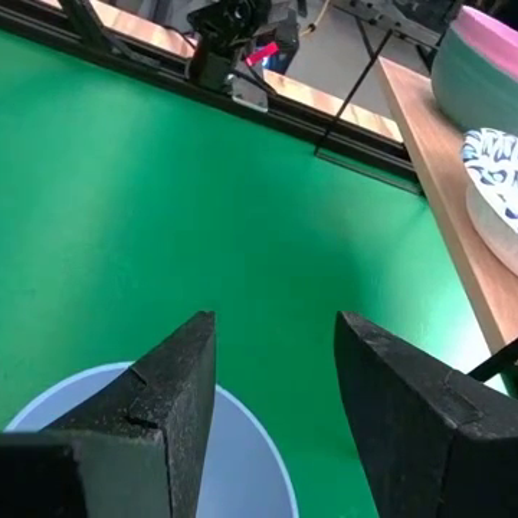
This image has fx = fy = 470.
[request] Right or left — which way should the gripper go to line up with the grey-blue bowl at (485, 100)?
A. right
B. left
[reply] A.
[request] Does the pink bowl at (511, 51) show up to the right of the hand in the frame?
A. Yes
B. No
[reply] A.
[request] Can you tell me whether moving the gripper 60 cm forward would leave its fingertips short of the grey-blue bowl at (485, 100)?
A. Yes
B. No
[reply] B.
